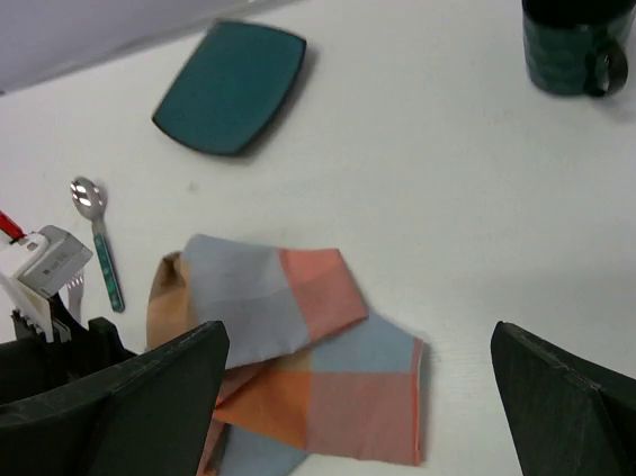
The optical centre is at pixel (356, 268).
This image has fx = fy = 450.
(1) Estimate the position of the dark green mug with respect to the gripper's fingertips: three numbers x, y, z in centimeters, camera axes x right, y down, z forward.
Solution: (17.2, -20.2, 19.7)
